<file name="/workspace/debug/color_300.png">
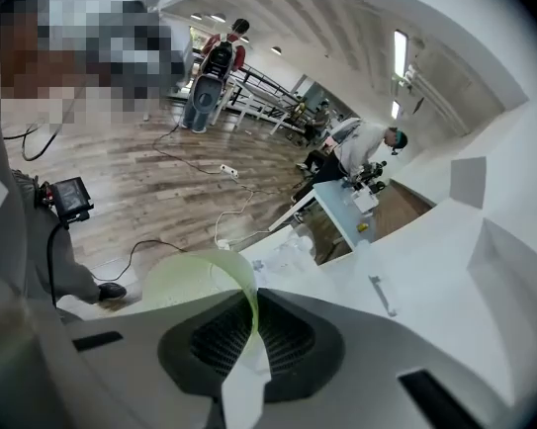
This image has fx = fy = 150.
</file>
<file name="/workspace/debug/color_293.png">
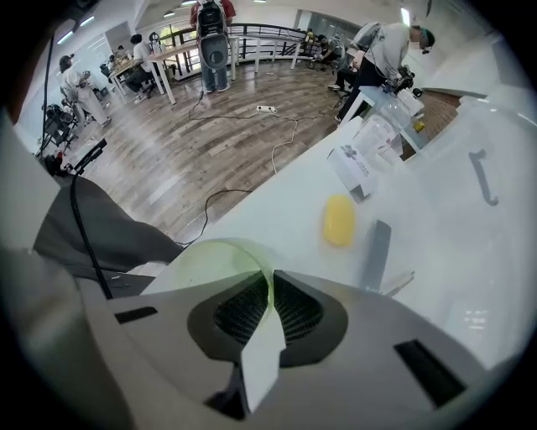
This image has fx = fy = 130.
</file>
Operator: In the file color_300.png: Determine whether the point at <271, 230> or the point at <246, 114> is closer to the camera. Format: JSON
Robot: {"answer": "point at <271, 230>"}
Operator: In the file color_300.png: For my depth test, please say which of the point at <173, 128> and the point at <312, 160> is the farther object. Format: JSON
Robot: {"answer": "point at <312, 160>"}
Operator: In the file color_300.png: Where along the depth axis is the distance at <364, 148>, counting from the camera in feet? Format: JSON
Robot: {"answer_ft": 4.6}
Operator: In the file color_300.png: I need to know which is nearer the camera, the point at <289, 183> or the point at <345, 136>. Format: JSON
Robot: {"answer": "point at <345, 136>"}
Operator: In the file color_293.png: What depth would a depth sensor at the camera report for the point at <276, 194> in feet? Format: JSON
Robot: {"answer_ft": 0.7}
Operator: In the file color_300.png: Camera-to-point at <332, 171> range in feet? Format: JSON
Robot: {"answer_ft": 5.7}
